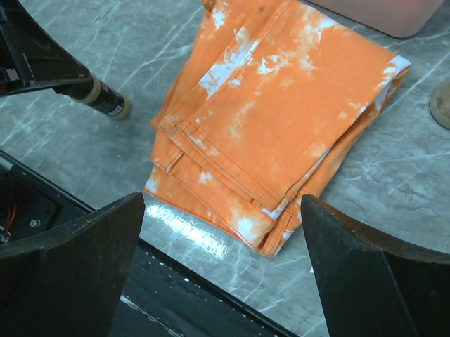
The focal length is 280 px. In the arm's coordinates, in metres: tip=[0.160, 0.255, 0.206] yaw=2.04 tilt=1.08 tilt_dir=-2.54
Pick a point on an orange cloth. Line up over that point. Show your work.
Orange cloth: pixel (278, 89)
Going straight down, the gripper lands at: (260, 211)
Offset right in the picture ≈ 0.023 m
Offset up in the picture ≈ 0.143 m
Picture right, in the arm's axes = (cos(yaw), sin(yaw)) = (cos(2.04), sin(2.04)) = (-0.452, 0.892)
Picture up, in the arm's axes = (-sin(yaw), cos(yaw)) = (-0.892, -0.452)
Move = offset right × picture right + offset up × picture up = 0.023 × (-0.452, 0.892) + 0.143 × (-0.892, -0.452) = (-0.138, -0.044) m
New position = tip + move = (0.160, 0.255) + (-0.138, -0.044) = (0.022, 0.211) m
Distance to move = √((-0.138)² + (-0.044)²) = 0.145 m
Lined up already (within 0.02 m)? 0.145 ≥ 0.02, so no
